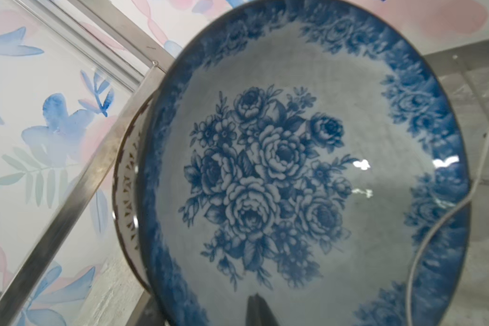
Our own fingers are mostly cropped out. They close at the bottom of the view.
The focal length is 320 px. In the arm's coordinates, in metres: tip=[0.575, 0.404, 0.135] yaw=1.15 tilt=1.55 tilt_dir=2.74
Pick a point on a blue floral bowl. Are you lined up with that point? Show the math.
Blue floral bowl: pixel (291, 192)
Where the gripper would land if lowered vertically: (211, 314)
Gap right in the picture: about 0.029 m
Gap up in the picture: about 0.040 m
Picture right, in the arm's axes = (cos(yaw), sin(yaw)) = (cos(1.15), sin(1.15)) = (0.408, 0.913)
Picture up, in the arm's axes = (-sin(yaw), cos(yaw)) = (-0.913, 0.408)
Move = gap right * picture right + gap up * picture up = 0.029 * (0.408, 0.913) + 0.040 * (-0.913, 0.408) = (-0.025, 0.043) m
Target = tip + move = (0.575, 0.404) + (-0.025, 0.043) = (0.550, 0.447) m
Distance to move = sqrt((-0.025)^2 + 0.043^2) = 0.050 m
Lined up (within 0.02 m)? 0.050 >= 0.02, so no
